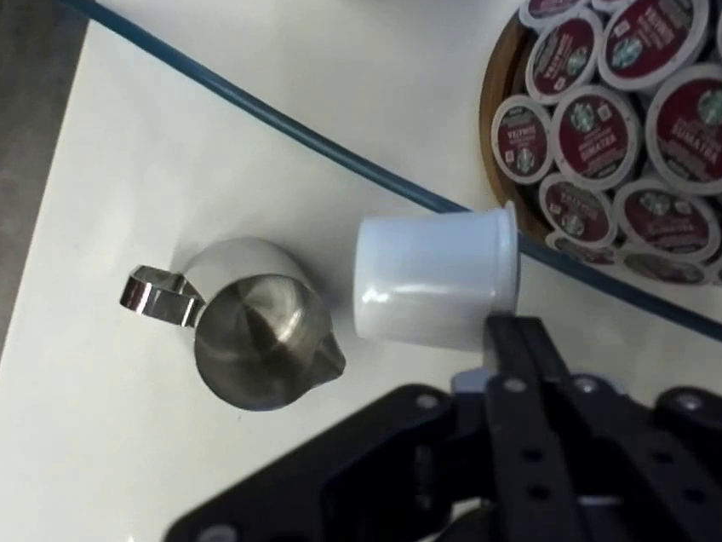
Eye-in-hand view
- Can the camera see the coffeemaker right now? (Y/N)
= N
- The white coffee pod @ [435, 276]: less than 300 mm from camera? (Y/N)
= Y
